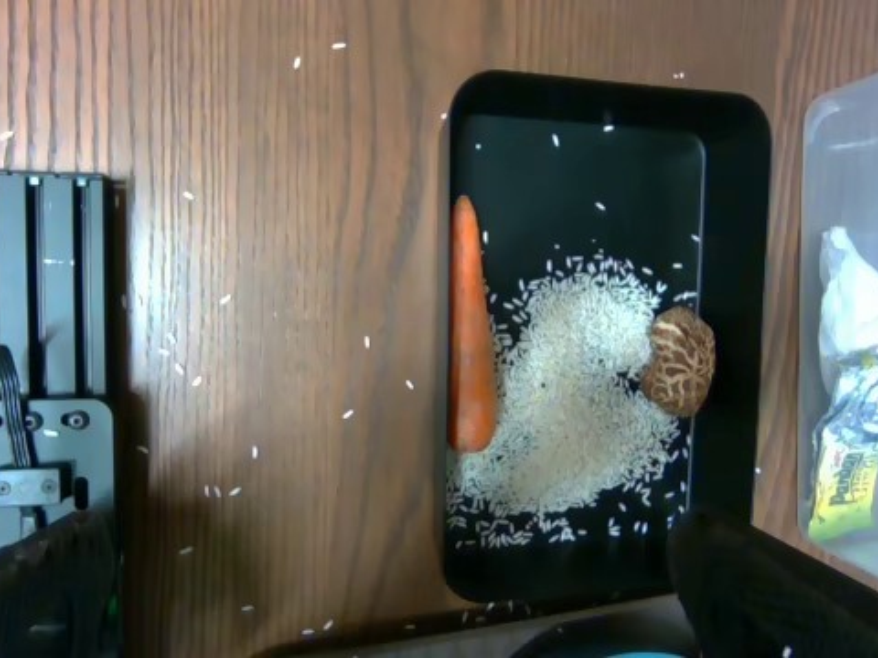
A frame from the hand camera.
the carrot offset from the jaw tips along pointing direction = 8.1 inches
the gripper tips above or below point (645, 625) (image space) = Above
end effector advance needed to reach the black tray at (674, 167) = 11.4 inches
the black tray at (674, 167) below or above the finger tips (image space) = Above
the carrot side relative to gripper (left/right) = Right
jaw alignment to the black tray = Right 6.6 inches / up 0.2 inches
